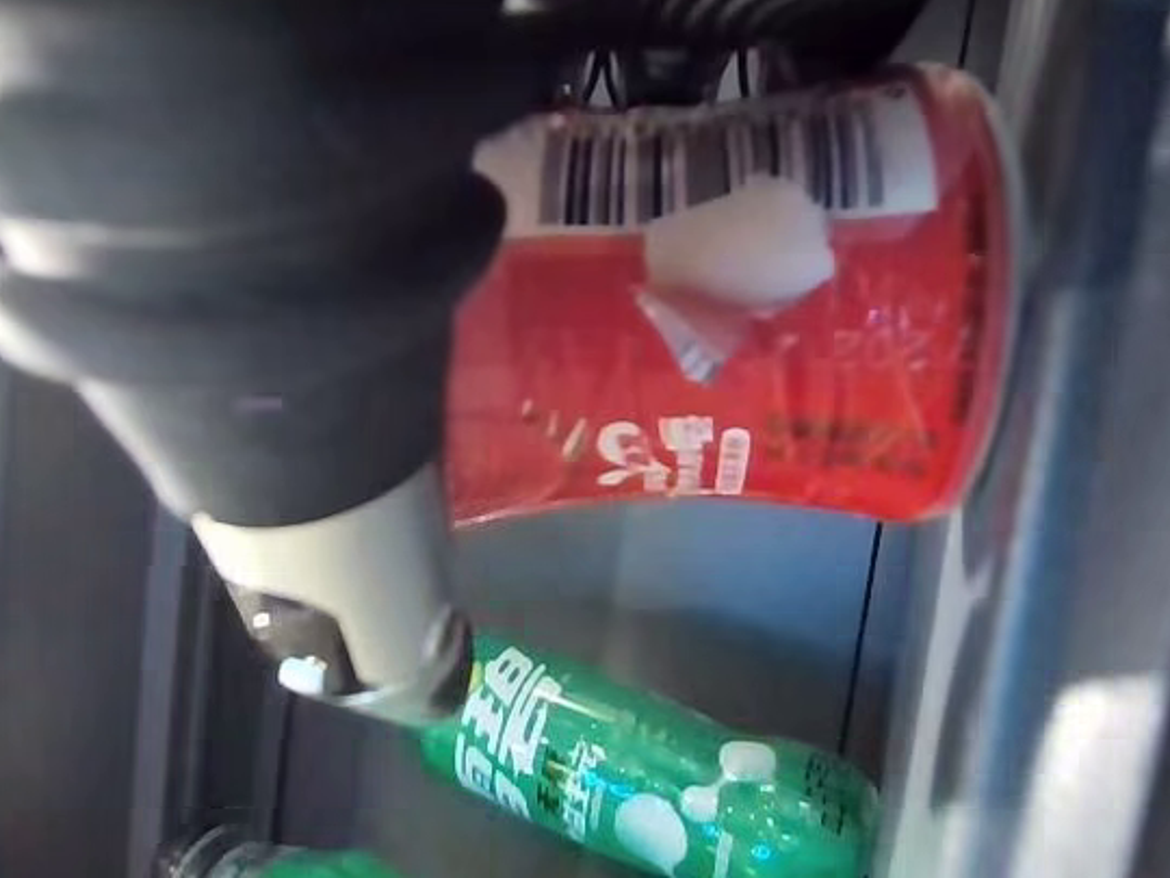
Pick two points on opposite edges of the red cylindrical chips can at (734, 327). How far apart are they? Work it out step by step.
Physical size: about 5.1 cm
Edges: (732, 104), (736, 494)
Size in the image = sqrt((736 - 732)^2 + (494 - 104)^2) = 390 px
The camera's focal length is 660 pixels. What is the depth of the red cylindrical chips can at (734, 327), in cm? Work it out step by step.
Depth = focal length * physical size / size in the image = 660 * 5.1 / 390 = 8.6 cm
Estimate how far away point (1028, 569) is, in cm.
6.2
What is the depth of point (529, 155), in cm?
8.7
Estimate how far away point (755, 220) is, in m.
0.081
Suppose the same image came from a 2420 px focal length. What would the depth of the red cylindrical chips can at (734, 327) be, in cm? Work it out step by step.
Depth = focal length * physical size / size in the image = 2420 * 5.1 / 390 = 31.6 cm
